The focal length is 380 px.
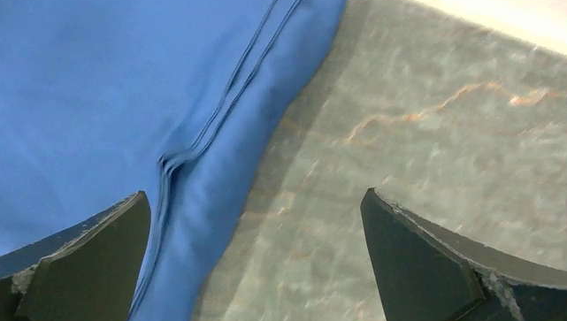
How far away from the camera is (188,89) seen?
1.051ft

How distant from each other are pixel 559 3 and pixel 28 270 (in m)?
0.453

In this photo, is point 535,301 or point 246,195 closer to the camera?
point 535,301

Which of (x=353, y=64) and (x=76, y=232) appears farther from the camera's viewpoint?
(x=353, y=64)

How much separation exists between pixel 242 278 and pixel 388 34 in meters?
0.281

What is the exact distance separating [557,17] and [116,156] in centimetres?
42.5

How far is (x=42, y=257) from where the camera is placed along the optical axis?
80mm

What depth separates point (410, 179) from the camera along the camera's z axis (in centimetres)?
35.9

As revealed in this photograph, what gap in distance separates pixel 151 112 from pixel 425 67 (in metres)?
0.266

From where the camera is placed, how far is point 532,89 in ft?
1.235

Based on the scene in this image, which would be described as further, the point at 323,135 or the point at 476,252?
the point at 323,135

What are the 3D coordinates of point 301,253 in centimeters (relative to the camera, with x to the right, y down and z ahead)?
(1.5, 8.3, 34.6)

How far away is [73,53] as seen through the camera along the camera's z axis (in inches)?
13.18

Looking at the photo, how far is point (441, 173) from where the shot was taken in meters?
0.360

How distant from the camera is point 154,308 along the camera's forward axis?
26.7 cm

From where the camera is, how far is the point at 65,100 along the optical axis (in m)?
0.325

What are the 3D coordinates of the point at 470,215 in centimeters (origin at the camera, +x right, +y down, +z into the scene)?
(16.5, 4.9, 35.0)

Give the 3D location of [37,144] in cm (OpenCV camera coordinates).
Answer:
(-21.1, -1.4, 31.3)

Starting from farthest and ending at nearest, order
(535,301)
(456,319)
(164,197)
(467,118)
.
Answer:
(467,118)
(164,197)
(456,319)
(535,301)

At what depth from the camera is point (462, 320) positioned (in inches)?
3.13

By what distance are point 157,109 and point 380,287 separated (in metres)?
0.252

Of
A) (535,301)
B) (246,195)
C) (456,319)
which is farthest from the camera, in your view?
(246,195)

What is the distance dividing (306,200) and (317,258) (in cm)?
5.3
